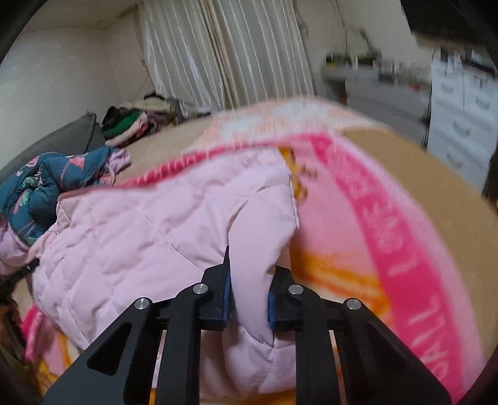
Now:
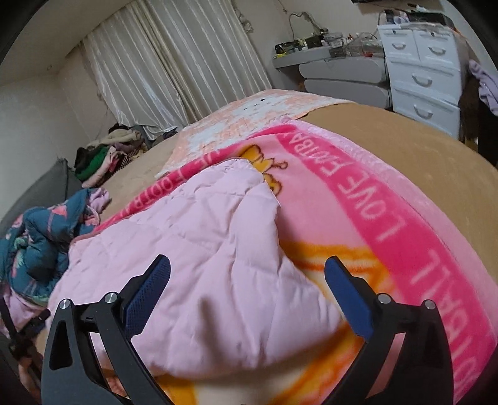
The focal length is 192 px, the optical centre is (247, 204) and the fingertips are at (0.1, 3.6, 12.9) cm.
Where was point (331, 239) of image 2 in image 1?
[344, 259]
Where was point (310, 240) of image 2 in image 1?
[324, 256]
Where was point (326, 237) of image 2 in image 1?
[340, 257]
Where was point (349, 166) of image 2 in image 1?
[376, 192]
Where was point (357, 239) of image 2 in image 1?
[369, 266]
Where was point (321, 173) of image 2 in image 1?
[348, 191]
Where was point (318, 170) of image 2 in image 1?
[346, 187]
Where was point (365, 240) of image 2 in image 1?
[376, 270]
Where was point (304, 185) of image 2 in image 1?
[329, 199]
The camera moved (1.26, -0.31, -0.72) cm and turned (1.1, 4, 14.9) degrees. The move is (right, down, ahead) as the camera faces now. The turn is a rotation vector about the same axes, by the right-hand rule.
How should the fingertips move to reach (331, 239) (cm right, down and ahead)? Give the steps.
In image 1: (344, 259)
Lens distortion: too large to triangulate
Estimated depth: about 21.7 cm
Right of the camera: about 10.3 cm
Down from the camera: about 4.3 cm
From the fingertips = (right, down, depth) - fingertips = (10.3, 4.3, 21.7) - (0.1, 3.6, 12.9) = (10.2, 0.7, 8.8) cm
If I closed now, would that point be between the fingertips? no
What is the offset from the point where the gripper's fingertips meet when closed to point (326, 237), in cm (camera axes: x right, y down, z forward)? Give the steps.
In image 1: (340, 257)
Lens distortion: too large to triangulate
Estimated depth: about 22.1 cm
Right of the camera: about 9.8 cm
Down from the camera: about 4.1 cm
From the fingertips = (right, down, depth) - fingertips = (9.8, 4.1, 22.1) - (0.1, 3.6, 12.9) = (9.7, 0.5, 9.2) cm
If I closed now, would that point be between the fingertips? no
